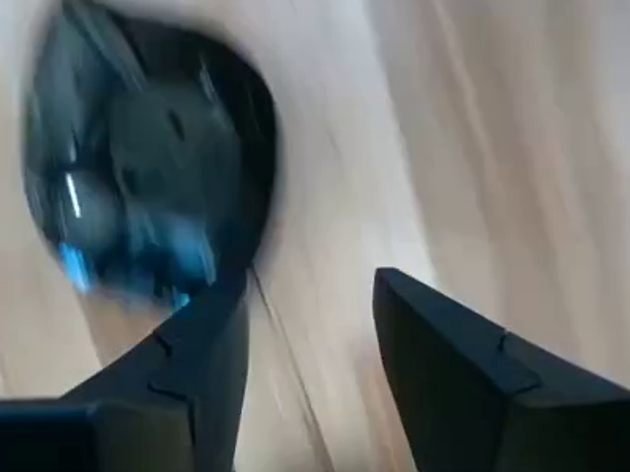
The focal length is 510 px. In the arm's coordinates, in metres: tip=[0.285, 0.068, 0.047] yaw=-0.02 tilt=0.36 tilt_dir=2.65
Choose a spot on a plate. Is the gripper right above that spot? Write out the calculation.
Plate: at (150, 166)
Going straight down, the gripper lands at: (361, 224)
Error right in the image ≈ -0.059 m
Error up in the image ≈ 0.019 m
Image right, in the arm's axes = (cos(yaw), sin(yaw)) = (cos(-0.02), sin(-0.02)) = (1.000, -0.020)
Image up, in the arm's axes = (-sin(yaw), cos(yaw)) = (0.020, 1.000)
Move = error right * image right + error up * image up = -0.059 * (1.000, -0.020) + 0.019 * (0.020, 1.000) = (-0.059, 0.020) m
Goal = tip + move = (0.285, 0.068) + (-0.059, 0.020) = (0.226, 0.088) m
Distance to move = sqrt((-0.059)^2 + 0.020^2) = 0.062 m
Lined up (within 0.02 m)? 0.062 >= 0.02, so no
